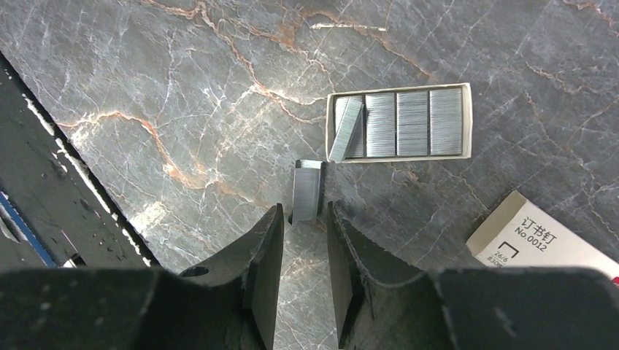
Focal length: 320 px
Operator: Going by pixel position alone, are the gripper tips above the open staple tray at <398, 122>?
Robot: No.
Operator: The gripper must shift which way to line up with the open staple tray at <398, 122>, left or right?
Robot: Right.
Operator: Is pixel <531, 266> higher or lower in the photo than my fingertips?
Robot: Lower.
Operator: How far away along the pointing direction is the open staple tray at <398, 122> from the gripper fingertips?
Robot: 0.019 m.
